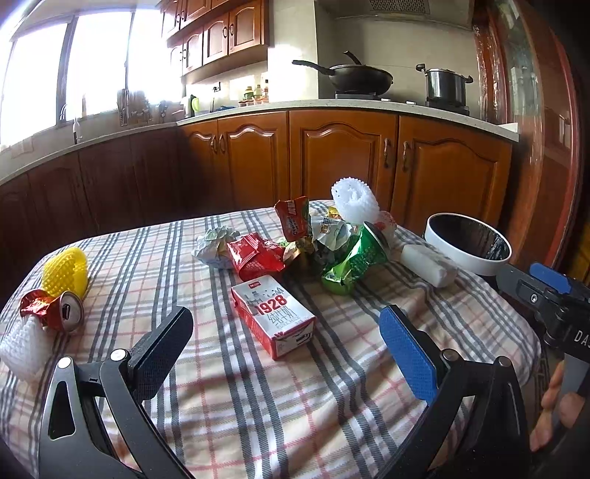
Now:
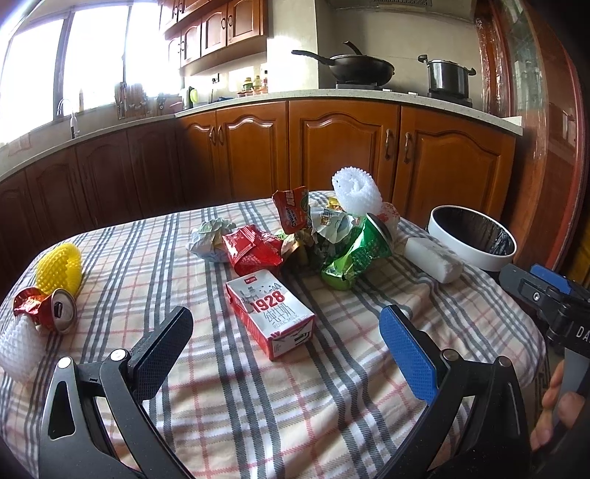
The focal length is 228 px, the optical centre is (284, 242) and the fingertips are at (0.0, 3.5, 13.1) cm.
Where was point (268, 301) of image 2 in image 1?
[272, 305]
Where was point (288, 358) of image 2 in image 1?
[290, 357]
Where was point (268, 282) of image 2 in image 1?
[271, 287]
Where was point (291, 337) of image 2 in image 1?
[293, 338]
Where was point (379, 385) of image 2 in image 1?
[377, 382]
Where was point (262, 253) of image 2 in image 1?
[266, 259]
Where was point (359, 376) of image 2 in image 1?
[357, 374]
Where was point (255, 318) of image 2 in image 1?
[259, 320]
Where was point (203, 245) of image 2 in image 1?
[208, 252]
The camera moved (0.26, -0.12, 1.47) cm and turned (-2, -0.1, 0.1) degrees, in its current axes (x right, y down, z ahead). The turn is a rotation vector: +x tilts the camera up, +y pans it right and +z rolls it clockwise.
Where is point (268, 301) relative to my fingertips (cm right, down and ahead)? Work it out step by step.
Same point in image 1: (272, 305)
Lens distortion: small
Without the rotation = (272, 305) rotated by (2, 0.1, -0.1) degrees = (273, 297)
Parallax in x = 273 − 268 = 5 px, too small to triangulate
Depth ≈ 20.3 cm
Right of the camera = (x − centre x) × depth ÷ focal length = (268 − 284) × 20.3 ÷ 228 = -1.4 cm
Down from the camera = (y − centre y) × depth ÷ focal length = (301 − 242) × 20.3 ÷ 228 = 5.3 cm
From the fingertips = (right, down, depth) − fingertips = (-1.4, 5.3, 20.3) − (0.0, 3.5, 13.1) = (-1.4, 1.8, 7.2) cm
Between the fingers? no
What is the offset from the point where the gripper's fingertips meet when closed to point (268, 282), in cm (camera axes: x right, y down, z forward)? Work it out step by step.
Same point in image 1: (271, 287)
Lens distortion: small
Without the rotation = (271, 287) rotated by (2, 0.1, -0.1) degrees = (272, 279)
Parallax in x = 272 − 268 = 4 px, too small to triangulate
Depth ≈ 22.5 cm
Right of the camera = (x − centre x) × depth ÷ focal length = (268 − 284) × 22.5 ÷ 228 = -1.6 cm
Down from the camera = (y − centre y) × depth ÷ focal length = (282 − 242) × 22.5 ÷ 228 = 3.9 cm
From the fingertips = (right, down, depth) − fingertips = (-1.6, 3.9, 22.5) − (0.0, 3.5, 13.1) = (-1.6, 0.4, 9.4) cm
Between the fingers? no
